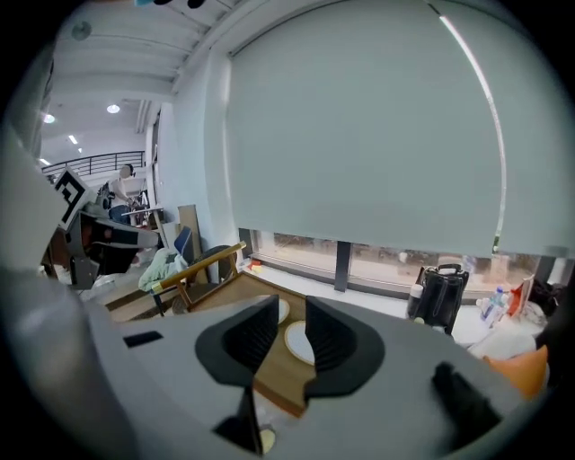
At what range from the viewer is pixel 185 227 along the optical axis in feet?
3.540

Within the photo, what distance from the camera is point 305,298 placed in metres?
0.424

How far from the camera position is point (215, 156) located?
931mm

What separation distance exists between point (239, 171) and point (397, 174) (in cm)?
100.7

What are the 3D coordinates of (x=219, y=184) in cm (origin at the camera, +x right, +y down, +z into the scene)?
(-58.2, -36.8, 100.4)

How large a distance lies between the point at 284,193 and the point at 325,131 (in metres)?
0.409

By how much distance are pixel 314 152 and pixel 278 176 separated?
26.0 centimetres

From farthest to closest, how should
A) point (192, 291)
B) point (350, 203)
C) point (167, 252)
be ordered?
point (167, 252) > point (192, 291) > point (350, 203)

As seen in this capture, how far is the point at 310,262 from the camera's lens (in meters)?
1.068

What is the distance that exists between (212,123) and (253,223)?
2.969 ft

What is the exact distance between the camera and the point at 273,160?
78.0 centimetres

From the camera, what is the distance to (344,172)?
0.594 m

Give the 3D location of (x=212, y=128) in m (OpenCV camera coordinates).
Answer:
(-0.636, -0.824, 0.855)

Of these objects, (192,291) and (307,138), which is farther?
(192,291)

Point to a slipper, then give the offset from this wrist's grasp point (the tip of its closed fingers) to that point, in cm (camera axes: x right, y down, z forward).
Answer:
(296,344), offset (2.1, 22.2, 16.0)

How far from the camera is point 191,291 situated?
0.862m

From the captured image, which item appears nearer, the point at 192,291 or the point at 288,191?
the point at 288,191

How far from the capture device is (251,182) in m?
0.921
